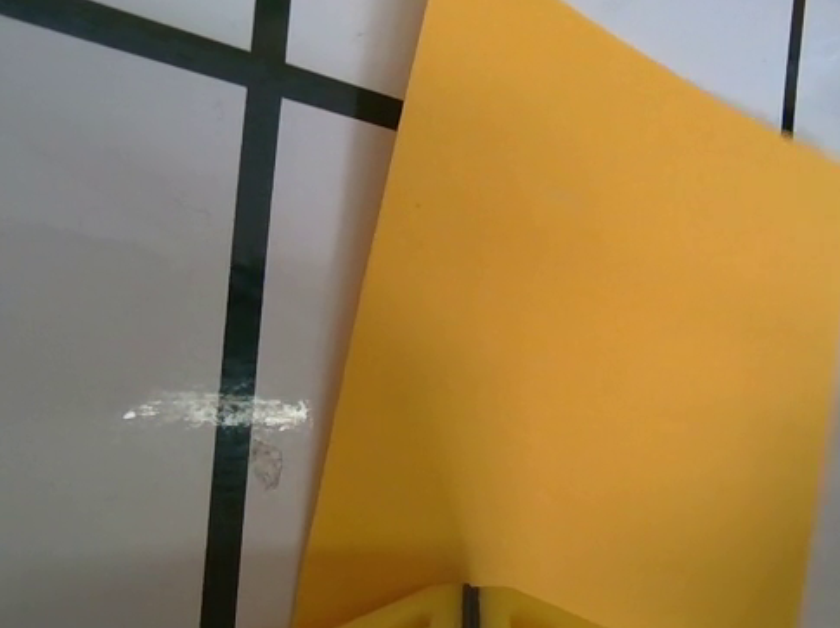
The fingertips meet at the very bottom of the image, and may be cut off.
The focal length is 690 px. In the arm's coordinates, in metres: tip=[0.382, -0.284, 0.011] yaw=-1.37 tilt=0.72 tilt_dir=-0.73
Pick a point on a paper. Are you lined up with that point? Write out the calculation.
Paper: at (603, 334)
Going straight down, the gripper lands at: (460, 613)
Gap right in the image: about 0.025 m
Gap up in the image: about 0.040 m
Image right, in the arm's axes = (cos(yaw), sin(yaw)) = (cos(-1.37), sin(-1.37)) = (0.199, -0.980)
Image up, in the arm's axes = (-sin(yaw), cos(yaw)) = (0.980, 0.199)
Move = gap right * image right + gap up * image up = 0.025 * (0.199, -0.980) + 0.040 * (0.980, 0.199) = (0.044, -0.017) m
Goal = tip + move = (0.382, -0.284) + (0.044, -0.017) = (0.426, -0.301) m
Distance to move = sqrt(0.044^2 + (-0.017)^2) = 0.047 m
Lined up (within 0.02 m)? 0.047 >= 0.02, so no
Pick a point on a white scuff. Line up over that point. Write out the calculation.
White scuff: at (213, 412)
Going straight down, the gripper lands at: (460, 613)
Gap right in the image: about -0.032 m
Gap up in the image: about 0.031 m
Image right, in the arm's axes = (cos(yaw), sin(yaw)) = (cos(-1.37), sin(-1.37)) = (0.199, -0.980)
Image up, in the arm's axes = (-sin(yaw), cos(yaw)) = (0.980, 0.199)
Move = gap right * image right + gap up * image up = -0.032 * (0.199, -0.980) + 0.031 * (0.980, 0.199) = (0.024, 0.038) m
Goal = tip + move = (0.382, -0.284) + (0.024, 0.038) = (0.406, -0.246) m
Distance to move = sqrt(0.024^2 + 0.038^2) = 0.045 m
Lined up before moving (within 0.02 m)? 0.045 >= 0.02, so no
